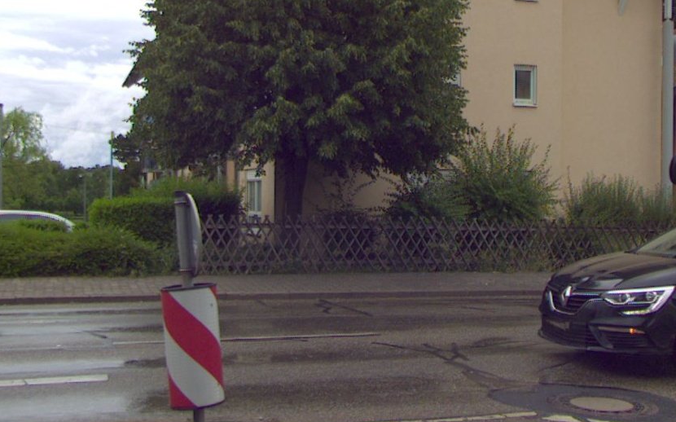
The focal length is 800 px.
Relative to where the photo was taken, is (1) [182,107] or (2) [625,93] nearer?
(1) [182,107]

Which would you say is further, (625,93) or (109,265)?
(625,93)

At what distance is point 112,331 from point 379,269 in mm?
5245

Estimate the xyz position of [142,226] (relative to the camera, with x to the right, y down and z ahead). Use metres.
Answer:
(-3.81, 0.28, 15.47)

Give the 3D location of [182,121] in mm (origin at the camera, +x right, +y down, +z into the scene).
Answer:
(-2907, -1593, 14774)

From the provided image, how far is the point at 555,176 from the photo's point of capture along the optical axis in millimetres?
22937

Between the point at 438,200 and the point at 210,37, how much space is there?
5600 millimetres

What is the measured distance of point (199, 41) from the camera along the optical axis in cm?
1397

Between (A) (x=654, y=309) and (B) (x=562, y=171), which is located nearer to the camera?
(A) (x=654, y=309)

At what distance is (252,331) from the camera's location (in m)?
14.6

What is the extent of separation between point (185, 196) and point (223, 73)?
3621mm

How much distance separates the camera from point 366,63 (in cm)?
1419

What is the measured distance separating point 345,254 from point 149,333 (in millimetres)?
4823

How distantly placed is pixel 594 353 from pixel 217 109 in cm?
819

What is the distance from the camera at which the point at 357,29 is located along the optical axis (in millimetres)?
14459

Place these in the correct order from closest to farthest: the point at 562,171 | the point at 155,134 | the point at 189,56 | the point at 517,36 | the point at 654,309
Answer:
the point at 654,309 → the point at 189,56 → the point at 155,134 → the point at 517,36 → the point at 562,171

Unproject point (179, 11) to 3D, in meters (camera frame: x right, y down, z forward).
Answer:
(-2.90, -3.49, 14.46)

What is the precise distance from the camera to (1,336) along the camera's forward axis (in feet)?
43.5

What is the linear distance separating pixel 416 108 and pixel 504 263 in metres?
3.73

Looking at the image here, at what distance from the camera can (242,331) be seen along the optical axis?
577 inches

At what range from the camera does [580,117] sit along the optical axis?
23351 millimetres

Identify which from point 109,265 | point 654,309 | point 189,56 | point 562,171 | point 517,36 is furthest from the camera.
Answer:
point 562,171

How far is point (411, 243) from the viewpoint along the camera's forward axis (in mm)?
16534
